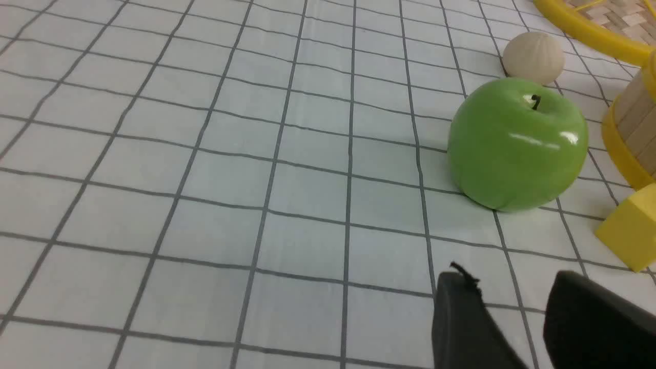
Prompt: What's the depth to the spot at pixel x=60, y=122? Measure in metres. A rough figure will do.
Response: about 0.28 m

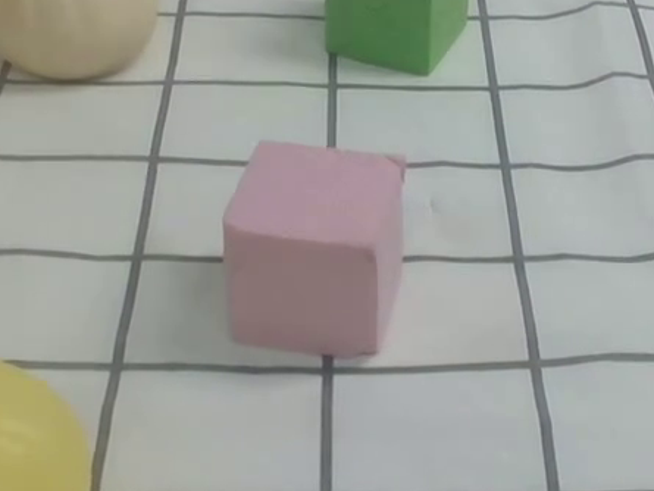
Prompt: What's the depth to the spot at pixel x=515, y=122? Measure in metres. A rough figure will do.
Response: about 0.38 m

